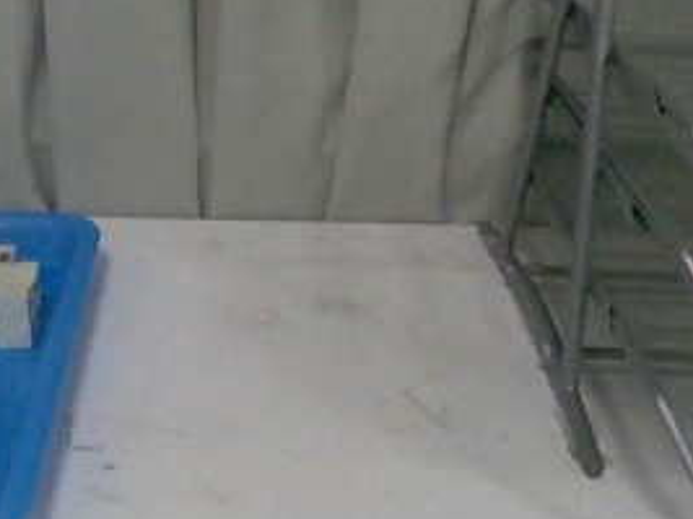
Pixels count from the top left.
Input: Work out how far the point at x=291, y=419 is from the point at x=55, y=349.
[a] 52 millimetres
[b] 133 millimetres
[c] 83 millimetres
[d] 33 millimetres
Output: [b] 133 millimetres
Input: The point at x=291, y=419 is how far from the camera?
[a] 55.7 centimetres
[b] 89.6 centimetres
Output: [a] 55.7 centimetres
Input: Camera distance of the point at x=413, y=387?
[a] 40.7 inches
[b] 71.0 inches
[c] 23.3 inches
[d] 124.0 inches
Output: [c] 23.3 inches
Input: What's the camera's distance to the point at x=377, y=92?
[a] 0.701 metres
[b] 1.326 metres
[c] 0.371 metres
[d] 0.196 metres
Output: [a] 0.701 metres
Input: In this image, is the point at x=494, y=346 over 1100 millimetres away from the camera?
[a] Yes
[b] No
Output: [b] No
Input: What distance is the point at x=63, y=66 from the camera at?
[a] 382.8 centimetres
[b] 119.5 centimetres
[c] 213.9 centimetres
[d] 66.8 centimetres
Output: [d] 66.8 centimetres
